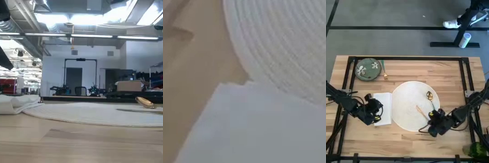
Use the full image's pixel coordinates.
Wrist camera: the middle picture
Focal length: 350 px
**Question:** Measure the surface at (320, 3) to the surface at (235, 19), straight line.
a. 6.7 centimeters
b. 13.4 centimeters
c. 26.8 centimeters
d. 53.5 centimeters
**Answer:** a

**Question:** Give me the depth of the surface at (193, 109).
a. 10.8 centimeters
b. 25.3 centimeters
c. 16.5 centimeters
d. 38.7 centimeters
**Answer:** b

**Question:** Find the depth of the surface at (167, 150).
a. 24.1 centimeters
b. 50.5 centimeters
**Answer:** a

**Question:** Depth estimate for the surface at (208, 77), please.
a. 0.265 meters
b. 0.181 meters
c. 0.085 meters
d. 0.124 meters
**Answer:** a

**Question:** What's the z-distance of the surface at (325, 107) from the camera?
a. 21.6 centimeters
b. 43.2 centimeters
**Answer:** a

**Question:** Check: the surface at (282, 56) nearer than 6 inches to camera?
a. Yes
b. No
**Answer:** b

